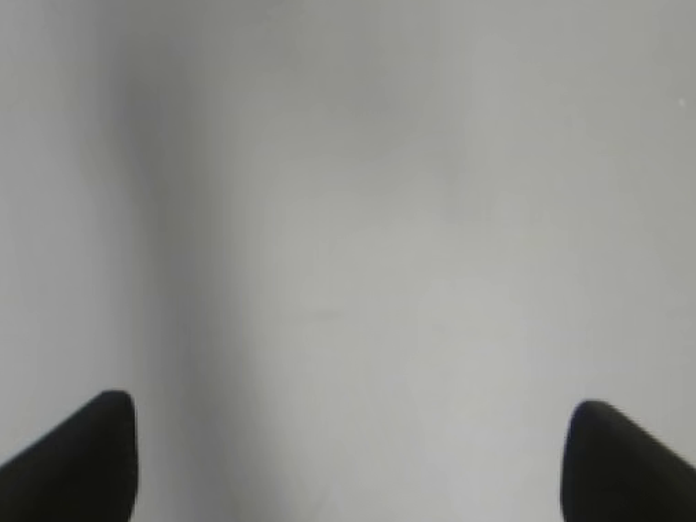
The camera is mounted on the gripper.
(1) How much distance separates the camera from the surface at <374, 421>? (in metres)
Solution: 0.339 m from the camera.
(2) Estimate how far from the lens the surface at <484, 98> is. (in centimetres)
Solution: About 31.3 cm.
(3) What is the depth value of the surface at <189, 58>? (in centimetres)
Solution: 33.7 cm.
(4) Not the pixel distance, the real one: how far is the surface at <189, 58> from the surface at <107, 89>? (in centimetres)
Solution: approx 4.7 cm
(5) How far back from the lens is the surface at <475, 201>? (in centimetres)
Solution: It's 31.9 cm away.
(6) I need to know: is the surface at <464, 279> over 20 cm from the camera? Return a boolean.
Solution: True
